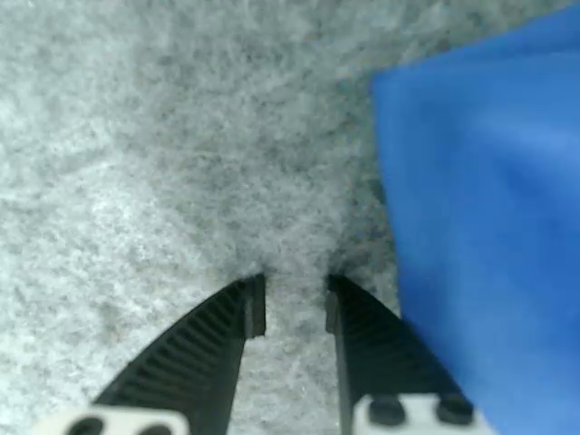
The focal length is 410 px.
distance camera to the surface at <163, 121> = 115 mm
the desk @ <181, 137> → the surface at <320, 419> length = 123 mm
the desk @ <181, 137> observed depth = 117 mm
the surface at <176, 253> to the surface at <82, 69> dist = 59 mm
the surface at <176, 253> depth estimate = 134 mm
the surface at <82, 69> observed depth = 107 mm
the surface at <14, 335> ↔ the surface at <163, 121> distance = 99 mm
